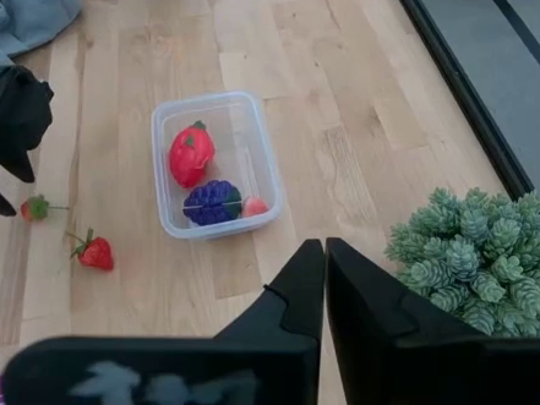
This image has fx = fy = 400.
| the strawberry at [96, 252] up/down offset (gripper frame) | 5.6 inches down |
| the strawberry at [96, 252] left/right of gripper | Left |
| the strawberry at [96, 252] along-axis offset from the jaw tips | 9.7 inches |
